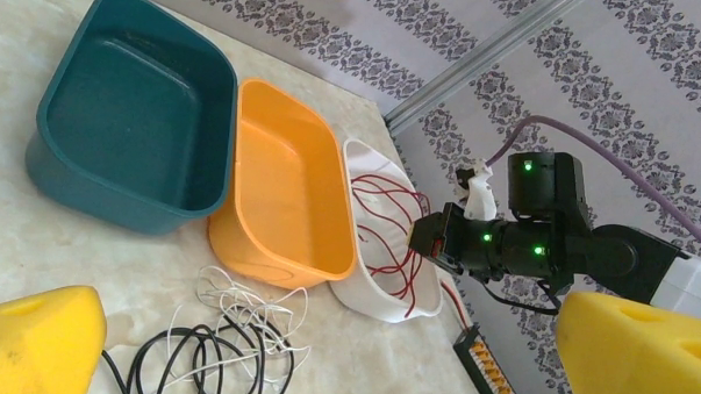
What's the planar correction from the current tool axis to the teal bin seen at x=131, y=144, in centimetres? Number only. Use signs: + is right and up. -19.4, -12.3
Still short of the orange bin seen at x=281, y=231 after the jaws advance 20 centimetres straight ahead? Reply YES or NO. YES
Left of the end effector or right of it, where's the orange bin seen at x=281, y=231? left
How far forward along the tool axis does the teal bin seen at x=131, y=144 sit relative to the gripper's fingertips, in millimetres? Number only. 331
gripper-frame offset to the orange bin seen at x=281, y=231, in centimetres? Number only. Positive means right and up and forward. -5.6, -25.2, 36.5
